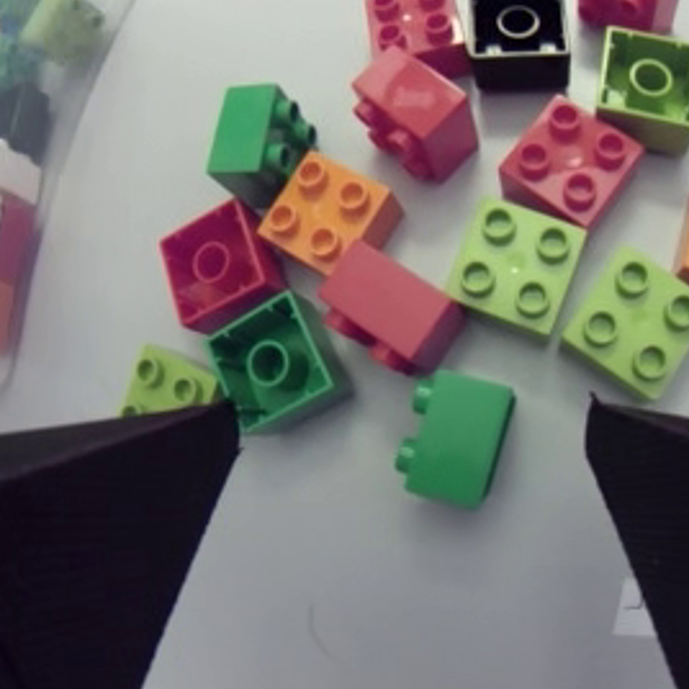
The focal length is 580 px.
Does the dark green brick at pixel (461,438) measure less than 4 cm from side to side? Format: JSON
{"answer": true}

please estimate depth for the red brick at pixel (392,309)
Answer in cm. Format: JSON
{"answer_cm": 14.8}

Camera-to-lime brick at pixel (168,381) range? Answer in cm. Format: JSON
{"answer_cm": 16.9}

How long is the dark green brick at pixel (461,438) in reality? Answer in cm. Format: JSON
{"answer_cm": 3.2}

